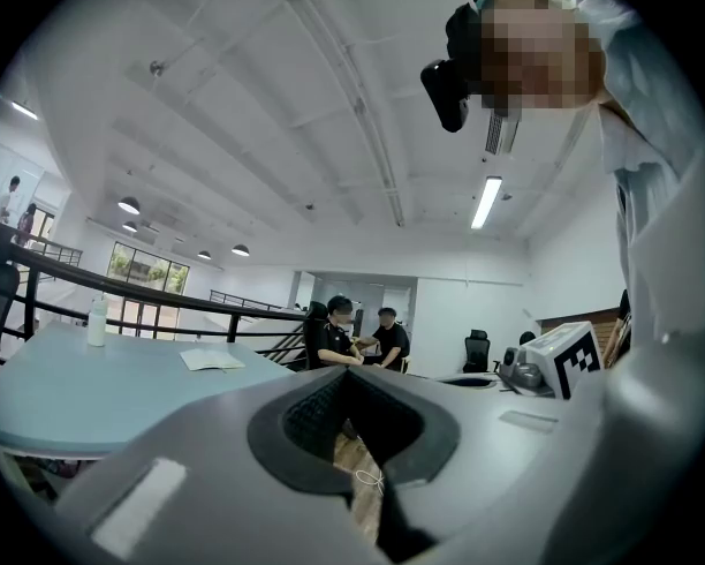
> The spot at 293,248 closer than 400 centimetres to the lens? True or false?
false
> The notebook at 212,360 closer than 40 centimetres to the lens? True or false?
false
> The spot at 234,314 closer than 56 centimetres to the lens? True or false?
false
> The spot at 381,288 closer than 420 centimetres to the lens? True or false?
false
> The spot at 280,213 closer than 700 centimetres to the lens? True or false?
true
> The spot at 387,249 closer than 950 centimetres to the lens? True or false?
true
